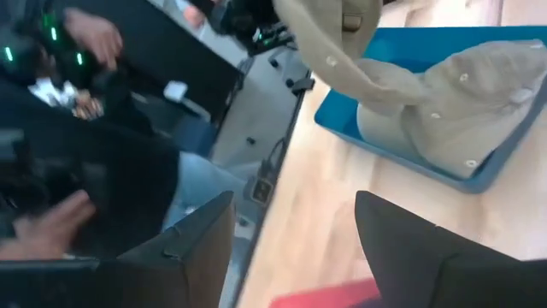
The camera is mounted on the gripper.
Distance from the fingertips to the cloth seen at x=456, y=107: 0.27 metres.
